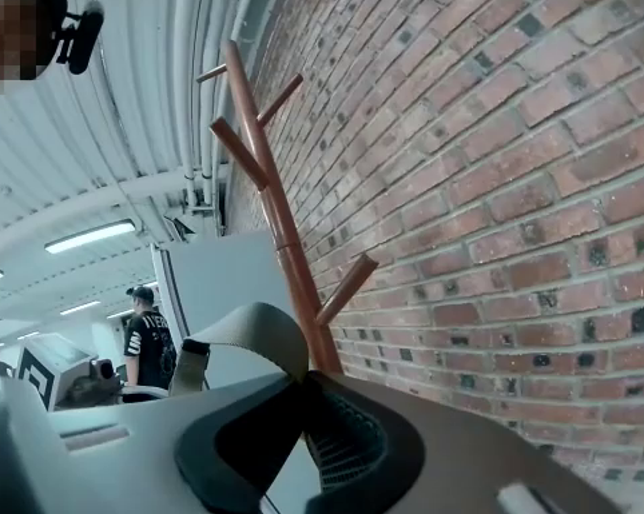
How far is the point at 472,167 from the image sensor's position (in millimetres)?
306

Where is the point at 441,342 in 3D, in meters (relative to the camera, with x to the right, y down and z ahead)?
(0.294, 0.201, 0.423)

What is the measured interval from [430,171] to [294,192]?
0.61 metres

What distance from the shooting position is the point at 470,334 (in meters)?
0.36

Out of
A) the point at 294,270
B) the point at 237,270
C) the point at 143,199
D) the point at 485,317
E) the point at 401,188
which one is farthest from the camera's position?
the point at 143,199

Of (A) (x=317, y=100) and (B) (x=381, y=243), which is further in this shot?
(A) (x=317, y=100)

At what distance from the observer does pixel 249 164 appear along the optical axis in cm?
20.3

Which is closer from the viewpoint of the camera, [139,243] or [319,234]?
[319,234]

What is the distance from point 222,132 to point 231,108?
155.5 centimetres

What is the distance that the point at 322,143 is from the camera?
2.083 ft

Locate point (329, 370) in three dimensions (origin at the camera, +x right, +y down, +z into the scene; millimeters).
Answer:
(9, 122, 196)

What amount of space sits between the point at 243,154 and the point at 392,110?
0.39m

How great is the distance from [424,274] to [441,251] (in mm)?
71

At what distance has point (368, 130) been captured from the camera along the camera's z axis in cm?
47.7

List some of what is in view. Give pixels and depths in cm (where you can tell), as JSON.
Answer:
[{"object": "strap", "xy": [242, 338]}, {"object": "rack", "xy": [279, 216], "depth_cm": 22.4}]

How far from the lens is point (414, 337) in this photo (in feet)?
1.61

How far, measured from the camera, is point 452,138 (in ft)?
1.05

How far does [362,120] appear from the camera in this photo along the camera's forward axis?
18.92 inches
